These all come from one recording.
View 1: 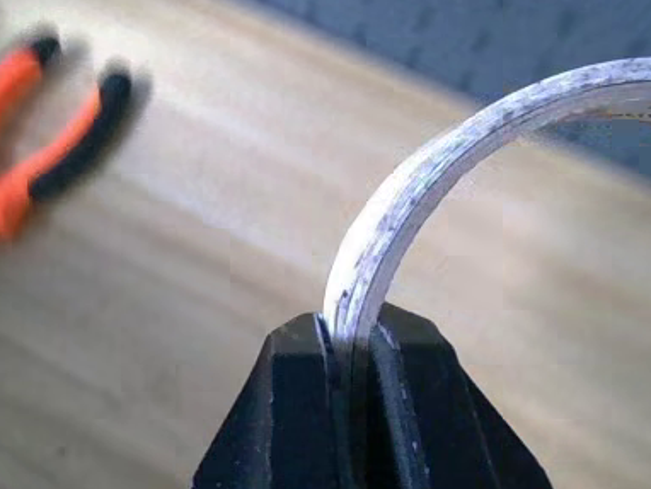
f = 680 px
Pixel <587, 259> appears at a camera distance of 26.6 cm.
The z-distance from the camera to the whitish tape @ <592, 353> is 25.2 cm.
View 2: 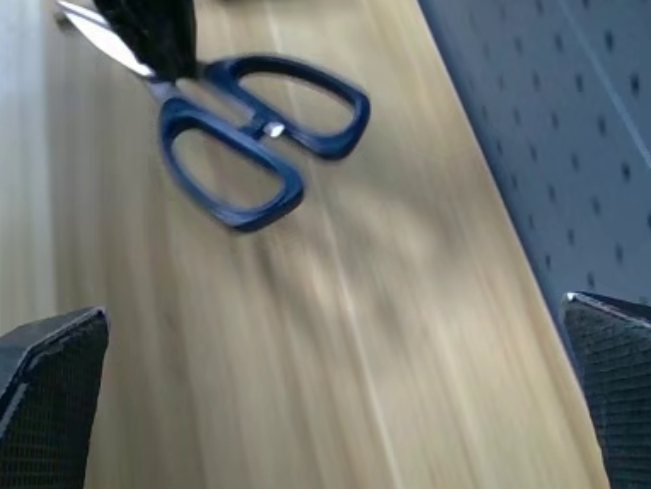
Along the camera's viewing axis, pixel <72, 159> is 34.4 cm out.
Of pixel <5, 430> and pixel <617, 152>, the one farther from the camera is pixel <617, 152>.
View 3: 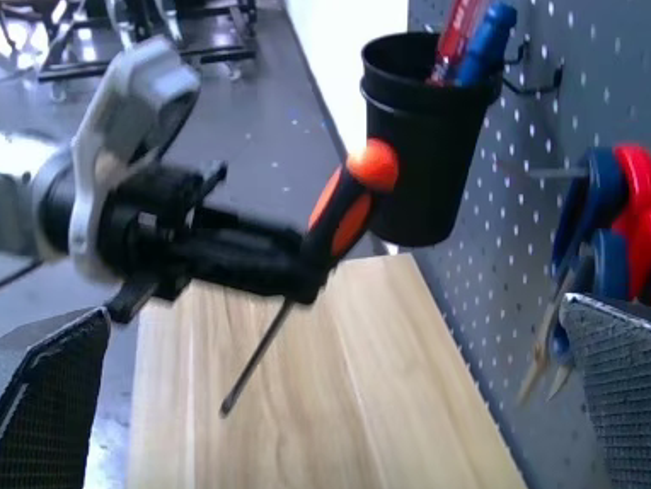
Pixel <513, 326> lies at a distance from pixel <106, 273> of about 30.3 cm.
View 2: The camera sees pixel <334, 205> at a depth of 34.8 cm.
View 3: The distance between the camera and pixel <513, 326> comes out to 49.9 cm.
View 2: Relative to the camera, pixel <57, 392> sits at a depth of 7.8 cm.
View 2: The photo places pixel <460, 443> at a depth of 29.3 cm.
